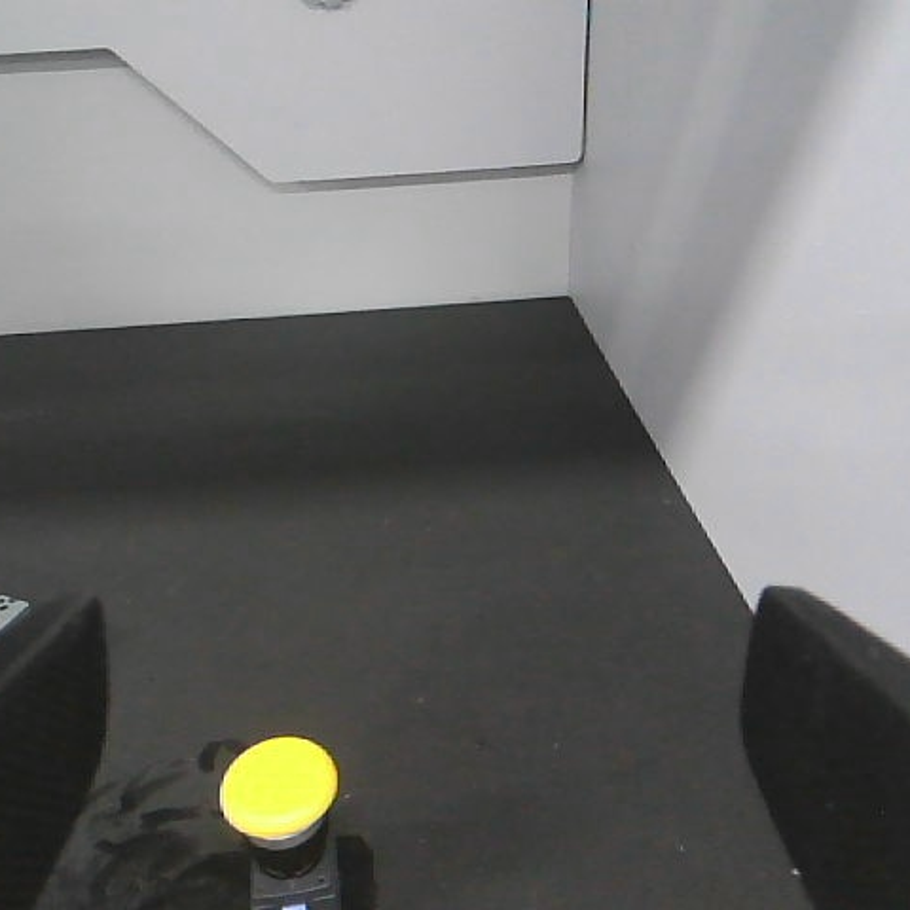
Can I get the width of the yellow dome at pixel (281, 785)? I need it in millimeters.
38 millimeters

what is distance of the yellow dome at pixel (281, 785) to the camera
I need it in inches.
12.3 inches

